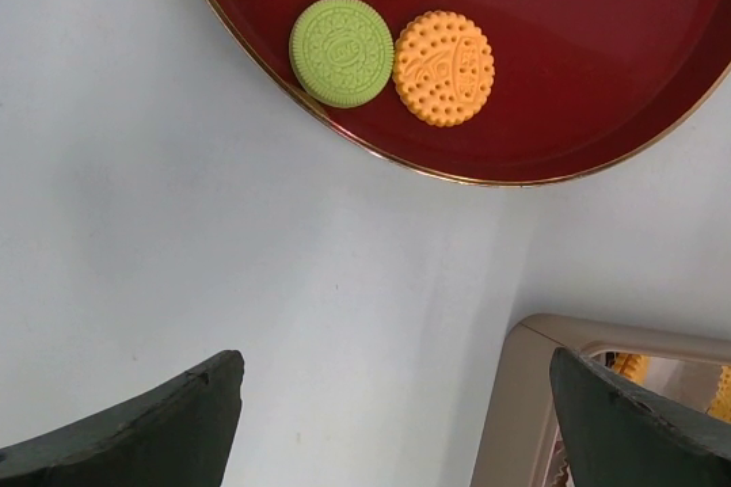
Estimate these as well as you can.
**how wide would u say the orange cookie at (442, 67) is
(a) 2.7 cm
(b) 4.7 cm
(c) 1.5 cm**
b

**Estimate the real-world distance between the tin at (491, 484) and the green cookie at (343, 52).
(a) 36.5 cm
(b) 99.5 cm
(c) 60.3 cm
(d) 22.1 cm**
d

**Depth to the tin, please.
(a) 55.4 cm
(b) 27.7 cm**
b

